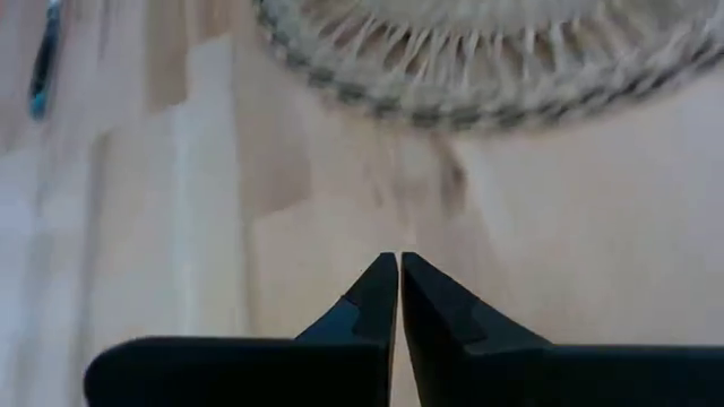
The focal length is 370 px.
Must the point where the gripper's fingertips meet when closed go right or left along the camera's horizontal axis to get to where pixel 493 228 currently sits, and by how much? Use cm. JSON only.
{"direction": "right", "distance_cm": 5.2}

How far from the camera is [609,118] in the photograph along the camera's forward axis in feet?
0.604

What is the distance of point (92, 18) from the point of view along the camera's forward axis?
0.333 metres

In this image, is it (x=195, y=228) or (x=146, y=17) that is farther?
(x=146, y=17)

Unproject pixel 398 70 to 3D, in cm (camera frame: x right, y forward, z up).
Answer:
(2.1, 23.3, 8.7)

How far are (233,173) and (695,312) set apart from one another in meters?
0.246

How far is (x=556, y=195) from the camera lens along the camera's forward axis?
17.1 cm

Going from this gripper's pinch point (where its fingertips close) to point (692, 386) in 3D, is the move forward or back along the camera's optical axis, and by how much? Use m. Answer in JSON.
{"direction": "back", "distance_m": 0.075}

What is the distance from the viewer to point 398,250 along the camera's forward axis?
192 millimetres

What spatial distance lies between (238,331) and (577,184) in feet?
0.617

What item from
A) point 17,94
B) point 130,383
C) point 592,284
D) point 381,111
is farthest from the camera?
point 17,94

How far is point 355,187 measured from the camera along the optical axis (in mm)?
213

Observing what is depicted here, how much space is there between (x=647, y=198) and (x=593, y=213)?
0.023 meters

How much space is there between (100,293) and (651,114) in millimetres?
327

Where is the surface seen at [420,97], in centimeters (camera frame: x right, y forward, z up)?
(3.3, 22.2, 6.7)

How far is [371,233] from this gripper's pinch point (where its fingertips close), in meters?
0.091

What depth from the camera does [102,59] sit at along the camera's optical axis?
0.310m

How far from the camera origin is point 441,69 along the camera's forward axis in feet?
0.738

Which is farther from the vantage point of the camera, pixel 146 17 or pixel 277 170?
pixel 146 17

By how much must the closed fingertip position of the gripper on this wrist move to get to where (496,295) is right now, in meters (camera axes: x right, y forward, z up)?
(0.050, 0.057, -0.021)

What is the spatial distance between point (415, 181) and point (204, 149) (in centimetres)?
14.7

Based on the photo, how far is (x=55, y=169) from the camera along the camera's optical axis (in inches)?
10.78

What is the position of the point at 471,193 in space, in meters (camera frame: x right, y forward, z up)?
(0.055, 0.190, 0.007)

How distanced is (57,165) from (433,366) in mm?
327

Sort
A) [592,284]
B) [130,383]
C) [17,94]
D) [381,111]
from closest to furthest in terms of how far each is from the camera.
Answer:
[130,383], [592,284], [381,111], [17,94]

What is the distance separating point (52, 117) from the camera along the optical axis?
11.66 inches
